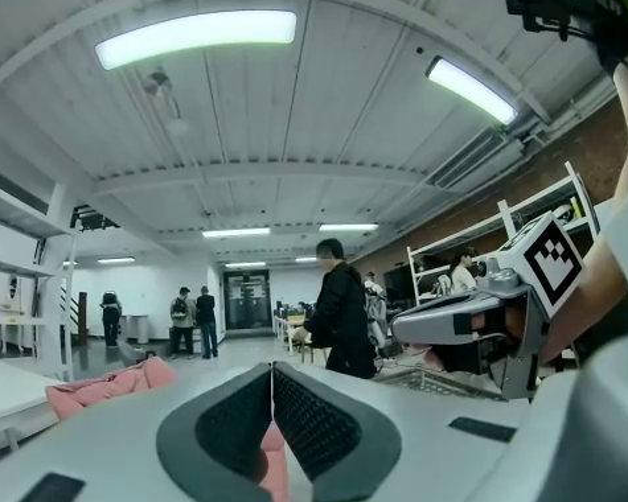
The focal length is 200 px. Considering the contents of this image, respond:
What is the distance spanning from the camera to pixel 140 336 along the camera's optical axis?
342.5cm

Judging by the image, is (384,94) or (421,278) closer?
(384,94)

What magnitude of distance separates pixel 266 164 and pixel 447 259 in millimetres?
3542

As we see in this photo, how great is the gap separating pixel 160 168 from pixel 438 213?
4.799 metres

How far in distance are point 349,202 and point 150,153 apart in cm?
332.2

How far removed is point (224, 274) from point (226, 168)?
3.509 meters

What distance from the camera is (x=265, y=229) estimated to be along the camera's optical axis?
348.0 centimetres

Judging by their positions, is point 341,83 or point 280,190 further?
point 280,190

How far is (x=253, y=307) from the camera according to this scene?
16.452 ft

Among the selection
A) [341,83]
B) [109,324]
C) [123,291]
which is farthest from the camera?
[123,291]

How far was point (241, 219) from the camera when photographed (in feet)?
12.647

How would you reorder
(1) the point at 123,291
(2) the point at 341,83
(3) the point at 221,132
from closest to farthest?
(2) the point at 341,83
(3) the point at 221,132
(1) the point at 123,291

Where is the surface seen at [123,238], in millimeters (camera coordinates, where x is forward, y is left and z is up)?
(3377, 4433, 375)

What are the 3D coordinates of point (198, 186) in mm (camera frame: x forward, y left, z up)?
(2564, 1665, 988)

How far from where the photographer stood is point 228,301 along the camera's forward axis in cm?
484.6

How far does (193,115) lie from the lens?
59.99 inches

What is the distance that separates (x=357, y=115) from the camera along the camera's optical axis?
1.954 metres

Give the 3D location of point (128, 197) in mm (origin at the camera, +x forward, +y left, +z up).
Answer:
(2297, 2904, 935)

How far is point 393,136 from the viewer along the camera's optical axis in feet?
7.530

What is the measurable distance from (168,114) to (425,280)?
15.165ft

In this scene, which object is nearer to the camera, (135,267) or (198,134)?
(198,134)

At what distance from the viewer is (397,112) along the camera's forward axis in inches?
76.67

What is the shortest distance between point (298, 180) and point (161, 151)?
189.7 centimetres
